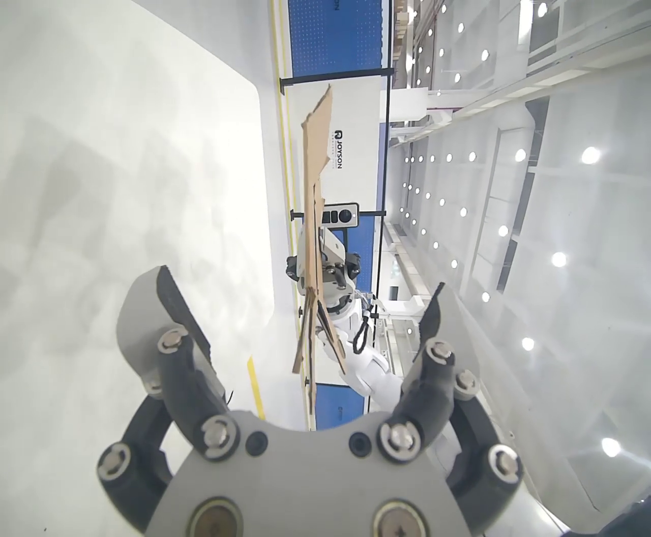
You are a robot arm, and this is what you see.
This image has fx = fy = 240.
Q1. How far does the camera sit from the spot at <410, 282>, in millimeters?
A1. That's 6674 mm.

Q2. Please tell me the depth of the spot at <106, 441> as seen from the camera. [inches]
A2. The camera is 8.7 in from the spot at <106, 441>.

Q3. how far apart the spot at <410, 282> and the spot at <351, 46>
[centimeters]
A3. My estimate is 554.7 cm.

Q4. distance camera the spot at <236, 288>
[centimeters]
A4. The camera is 50.2 cm from the spot at <236, 288>.

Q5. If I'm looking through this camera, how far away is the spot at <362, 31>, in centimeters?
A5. Looks like 226.3 cm.

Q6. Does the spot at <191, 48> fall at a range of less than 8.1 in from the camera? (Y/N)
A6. N.

